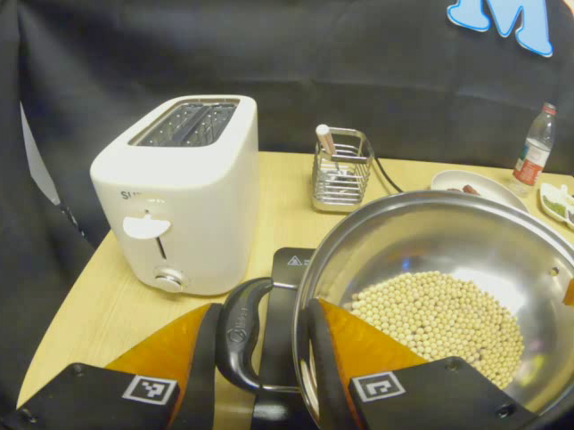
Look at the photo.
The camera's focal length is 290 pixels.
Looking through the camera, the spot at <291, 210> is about 0.427 m away.
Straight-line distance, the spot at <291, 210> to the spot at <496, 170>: 0.549 m.
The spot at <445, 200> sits 0.239 m from the camera.
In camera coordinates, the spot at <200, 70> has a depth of 0.427 m.
